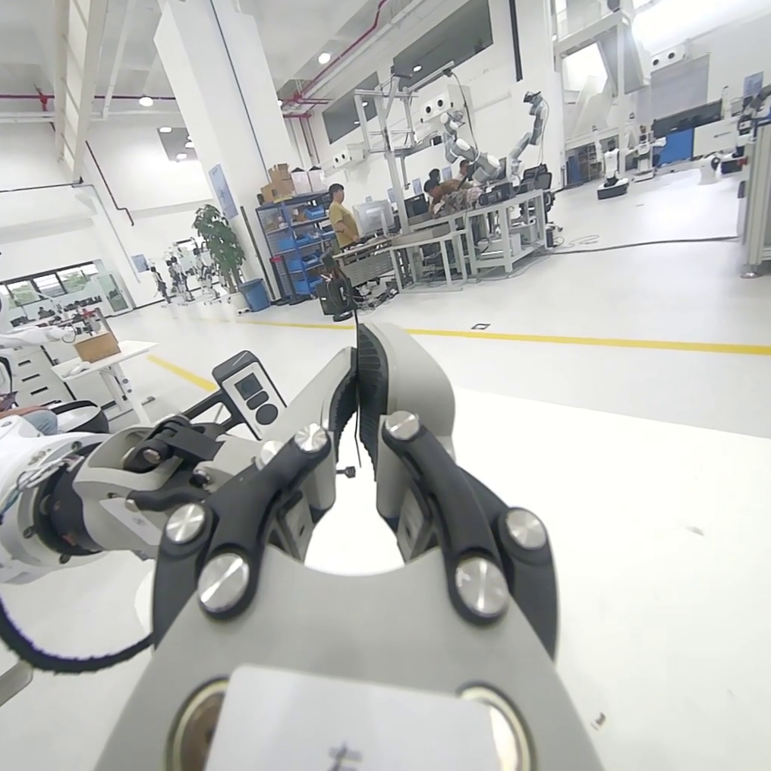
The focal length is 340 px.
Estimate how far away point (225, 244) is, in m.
5.496
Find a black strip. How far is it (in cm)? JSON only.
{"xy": [513, 15], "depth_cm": 518.0}
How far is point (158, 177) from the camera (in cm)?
656.7
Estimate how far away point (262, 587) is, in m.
0.060
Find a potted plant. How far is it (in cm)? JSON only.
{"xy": [209, 224], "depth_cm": 543.9}
